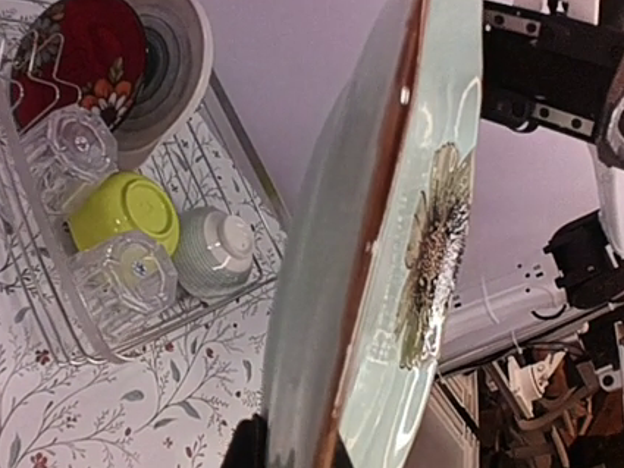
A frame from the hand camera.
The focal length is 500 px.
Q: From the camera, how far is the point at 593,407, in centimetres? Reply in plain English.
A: The depth is 393 cm.
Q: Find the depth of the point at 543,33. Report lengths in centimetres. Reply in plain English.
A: 23 cm.
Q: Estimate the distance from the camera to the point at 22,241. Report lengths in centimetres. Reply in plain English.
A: I'd say 39 cm.
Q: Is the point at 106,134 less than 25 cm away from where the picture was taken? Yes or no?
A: no
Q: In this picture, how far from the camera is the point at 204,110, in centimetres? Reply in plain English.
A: Roughly 73 cm.
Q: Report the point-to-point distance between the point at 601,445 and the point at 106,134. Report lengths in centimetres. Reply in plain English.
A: Estimated: 422 cm.
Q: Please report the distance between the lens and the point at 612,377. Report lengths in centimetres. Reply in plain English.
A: 84 cm.
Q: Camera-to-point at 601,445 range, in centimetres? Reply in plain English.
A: Roughly 330 cm from the viewpoint.
